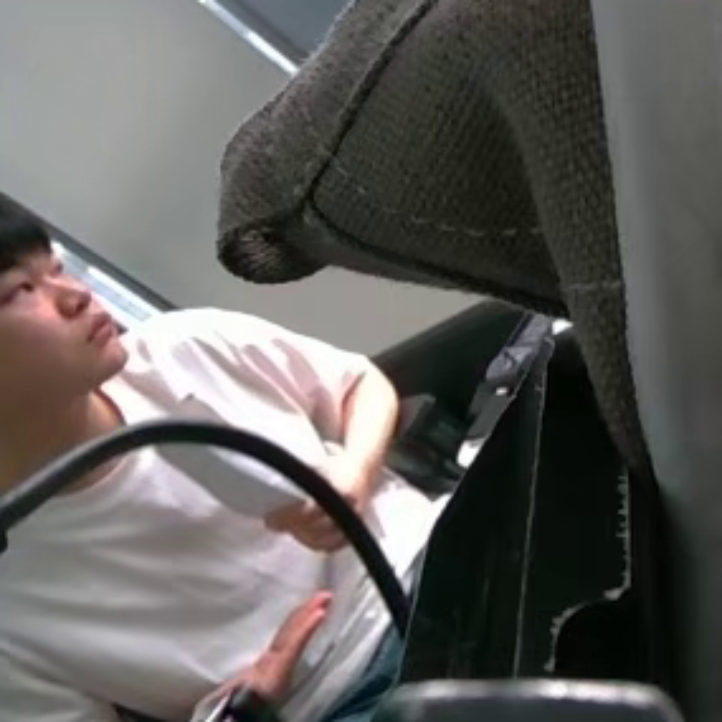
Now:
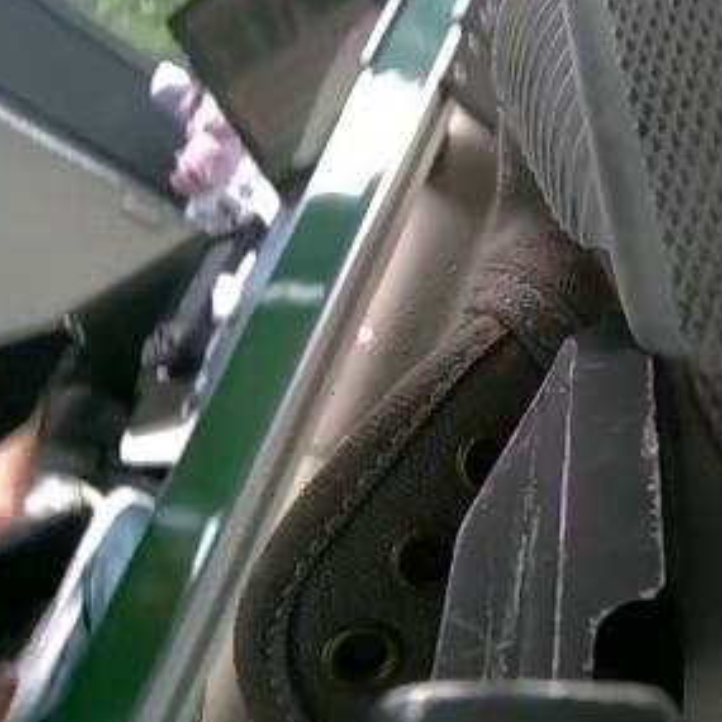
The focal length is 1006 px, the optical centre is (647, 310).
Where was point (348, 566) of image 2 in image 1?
moved
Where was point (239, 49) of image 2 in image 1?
hidden
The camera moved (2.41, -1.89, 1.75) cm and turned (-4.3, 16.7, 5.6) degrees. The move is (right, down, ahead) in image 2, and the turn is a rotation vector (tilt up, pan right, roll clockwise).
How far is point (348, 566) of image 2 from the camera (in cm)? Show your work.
In image 1: it moved, so can't triangulate
Estimated depth ≈ 11.2 cm
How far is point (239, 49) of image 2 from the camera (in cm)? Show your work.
In image 1: hidden, so can't triangulate
Estimated depth ≈ 91.8 cm
